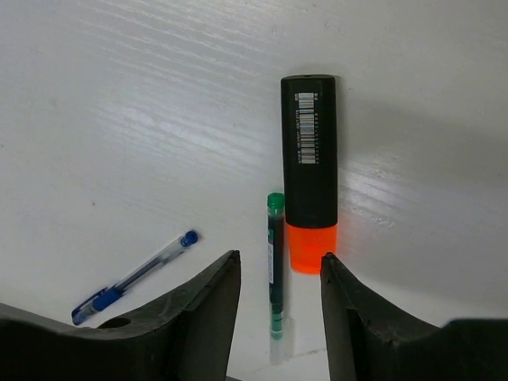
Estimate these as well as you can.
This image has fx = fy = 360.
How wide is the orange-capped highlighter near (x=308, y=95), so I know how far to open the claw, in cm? Maybe 2.5cm.
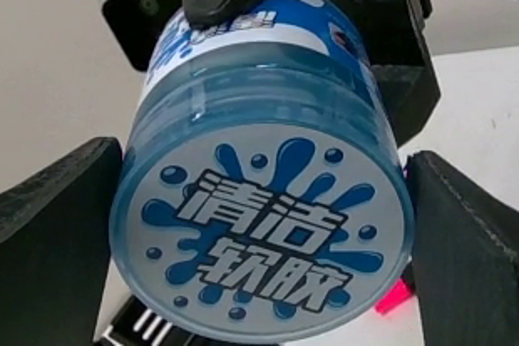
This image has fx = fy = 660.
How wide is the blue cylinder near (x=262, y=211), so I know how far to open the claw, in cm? Maybe 5.9cm.
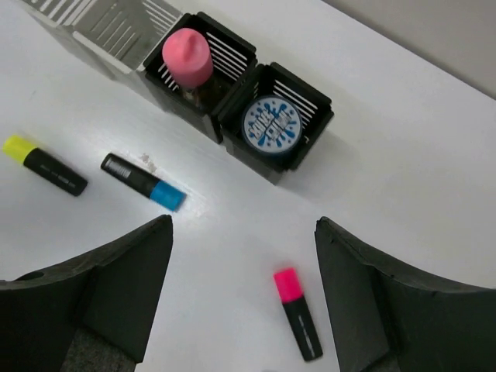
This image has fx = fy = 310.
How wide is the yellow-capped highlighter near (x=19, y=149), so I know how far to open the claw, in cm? Maybe 2.6cm.
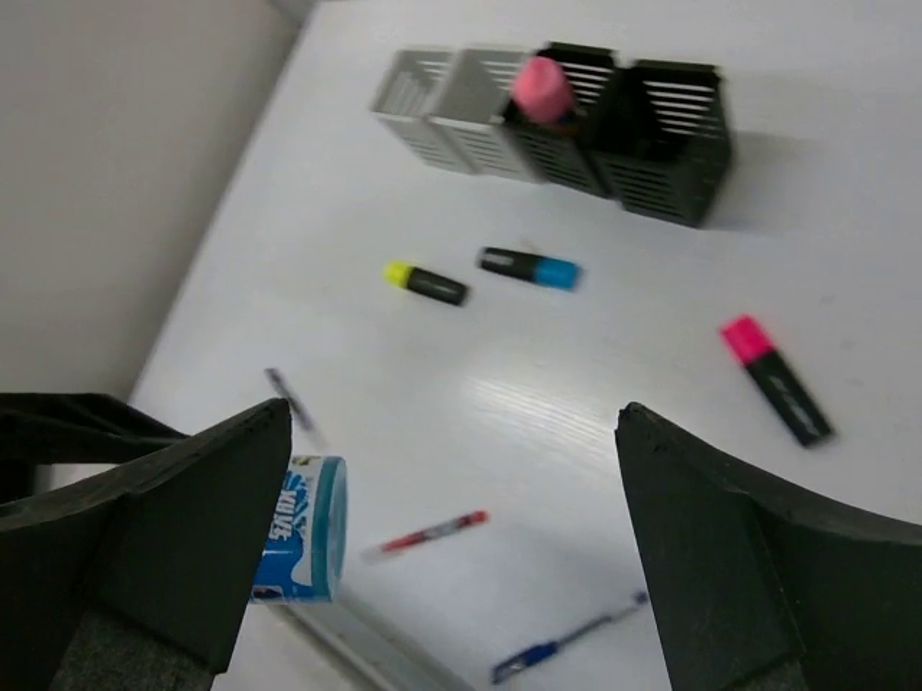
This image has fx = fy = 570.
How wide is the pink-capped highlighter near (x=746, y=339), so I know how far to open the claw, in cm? Maybe 2.5cm.
